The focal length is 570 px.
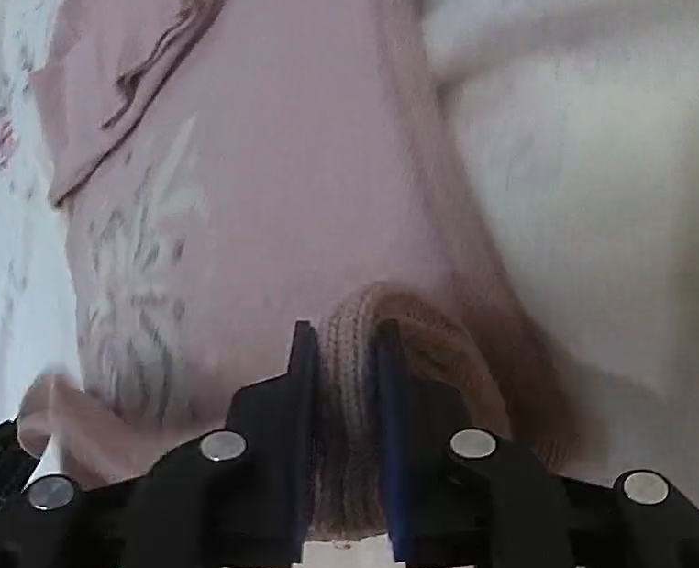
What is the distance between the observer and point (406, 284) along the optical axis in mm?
164

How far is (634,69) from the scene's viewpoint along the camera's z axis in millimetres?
108

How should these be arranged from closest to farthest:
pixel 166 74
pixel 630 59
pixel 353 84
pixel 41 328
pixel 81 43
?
pixel 630 59 → pixel 353 84 → pixel 166 74 → pixel 81 43 → pixel 41 328

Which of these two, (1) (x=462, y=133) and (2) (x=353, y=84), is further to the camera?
(2) (x=353, y=84)

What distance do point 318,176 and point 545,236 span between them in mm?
90

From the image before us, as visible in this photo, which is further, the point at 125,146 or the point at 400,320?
the point at 125,146

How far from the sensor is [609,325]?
0.402ft

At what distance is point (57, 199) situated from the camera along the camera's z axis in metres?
0.48

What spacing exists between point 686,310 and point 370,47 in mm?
118

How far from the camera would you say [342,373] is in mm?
120

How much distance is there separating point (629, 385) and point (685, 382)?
0.01 metres

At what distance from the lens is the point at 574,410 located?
13.3 centimetres

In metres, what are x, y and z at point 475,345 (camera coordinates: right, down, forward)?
(0.032, 0.016, 0.142)

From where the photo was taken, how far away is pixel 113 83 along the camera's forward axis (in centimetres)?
35.2

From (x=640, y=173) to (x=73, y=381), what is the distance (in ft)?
1.72

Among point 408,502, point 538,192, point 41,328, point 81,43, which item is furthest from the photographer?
point 41,328

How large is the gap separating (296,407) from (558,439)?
0.08 meters

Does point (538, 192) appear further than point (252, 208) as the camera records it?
No

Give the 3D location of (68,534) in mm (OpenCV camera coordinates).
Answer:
(-37, 35, 64)

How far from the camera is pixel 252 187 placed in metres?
0.23

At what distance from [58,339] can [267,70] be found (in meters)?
0.44

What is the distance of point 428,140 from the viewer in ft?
0.49

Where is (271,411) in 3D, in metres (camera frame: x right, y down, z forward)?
(-0.014, 0.023, 0.097)
